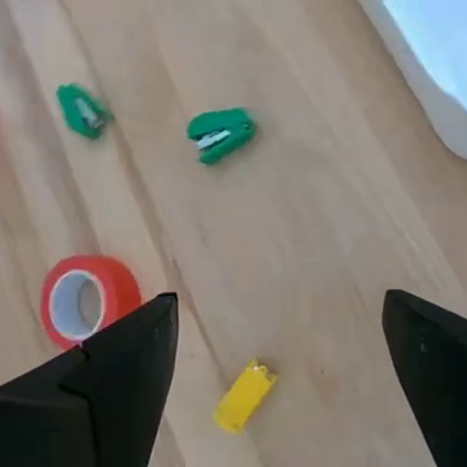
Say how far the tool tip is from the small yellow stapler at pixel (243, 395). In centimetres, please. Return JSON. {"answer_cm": 13.5}
